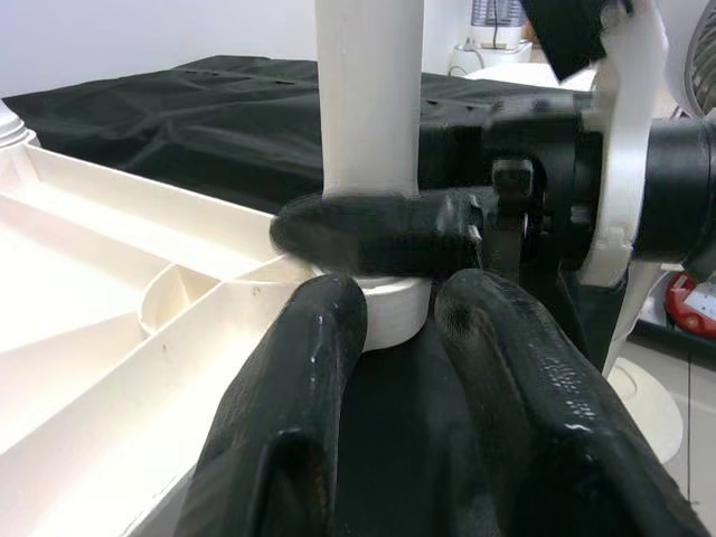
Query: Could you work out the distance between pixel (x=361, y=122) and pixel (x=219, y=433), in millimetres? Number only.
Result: 97
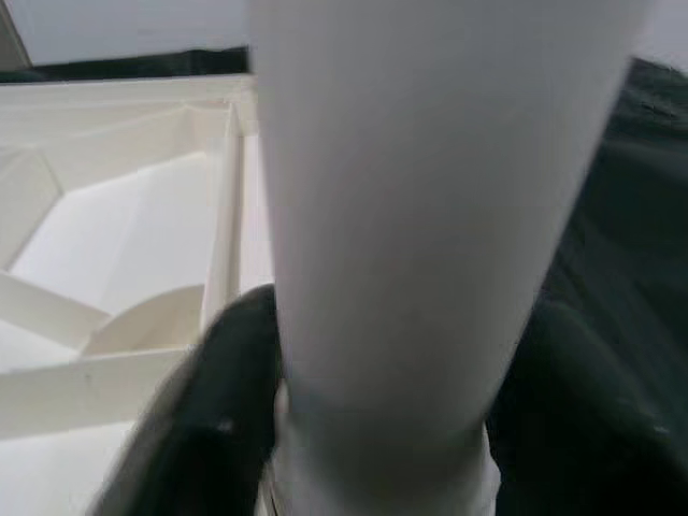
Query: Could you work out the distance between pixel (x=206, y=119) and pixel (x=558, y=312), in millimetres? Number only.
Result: 276
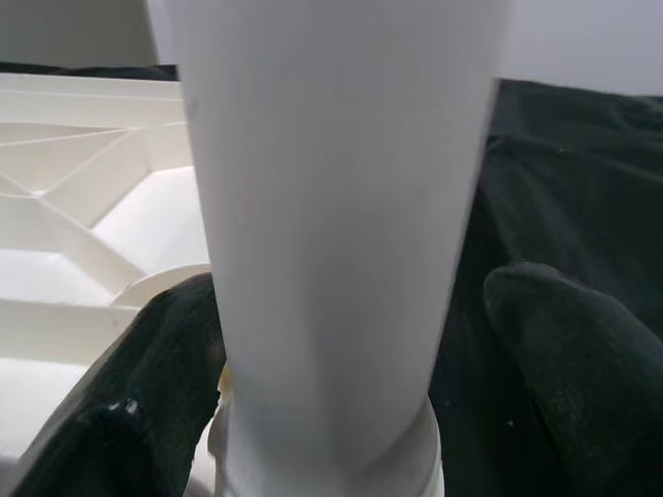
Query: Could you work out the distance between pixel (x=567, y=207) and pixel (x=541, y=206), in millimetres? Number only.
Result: 17
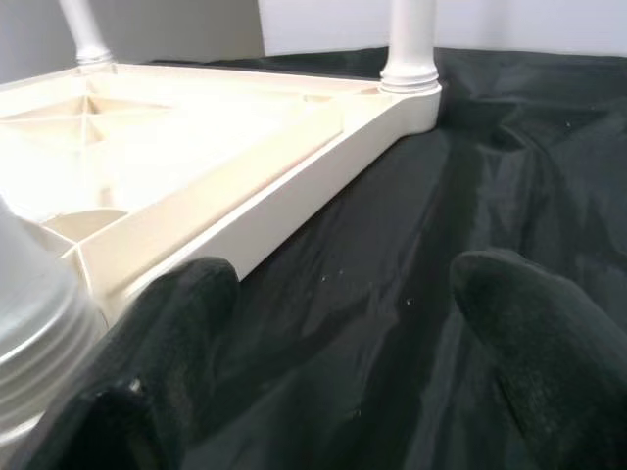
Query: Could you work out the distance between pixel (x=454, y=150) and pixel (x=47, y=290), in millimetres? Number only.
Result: 272
